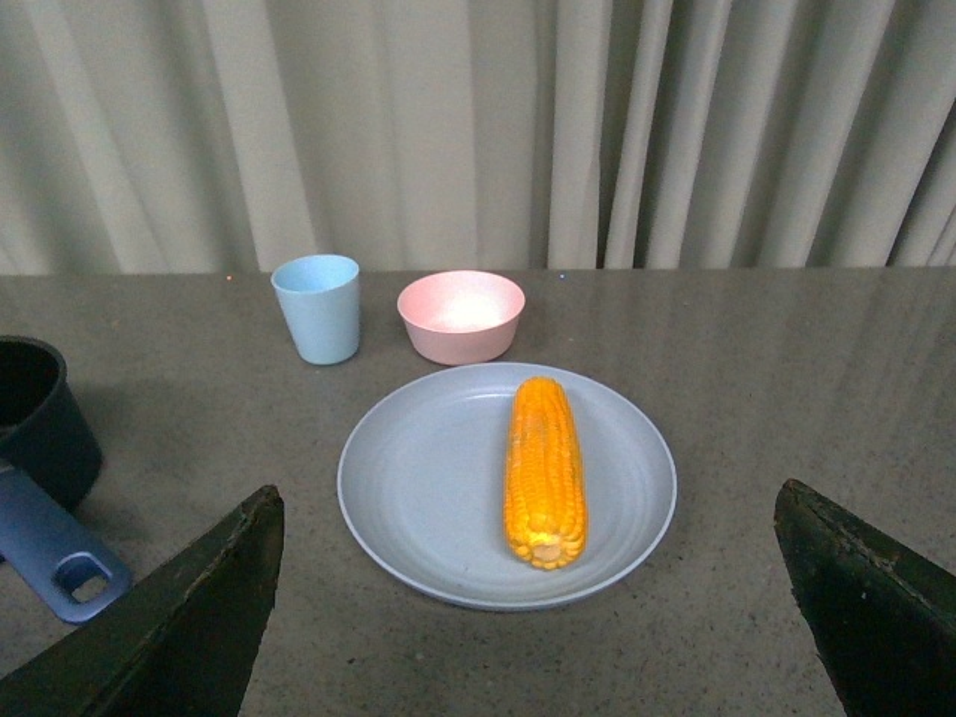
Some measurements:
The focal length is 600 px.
<question>Cutting a taut straight cable from the camera to each object, which object, the corn or the cup, gets the longer cable?</question>
<answer>The cup</answer>
<question>A bar sliding in from the right side of the image would reach which one last, the corn or the cup?</question>
<answer>The cup</answer>
<question>To stretch a string straight from the camera to one object, which needs the shorter string, the cup or the corn?</question>
<answer>The corn</answer>
<question>Seen from the camera, does reaching the corn from its right put the hand between the cup and the corn?</question>
<answer>No</answer>
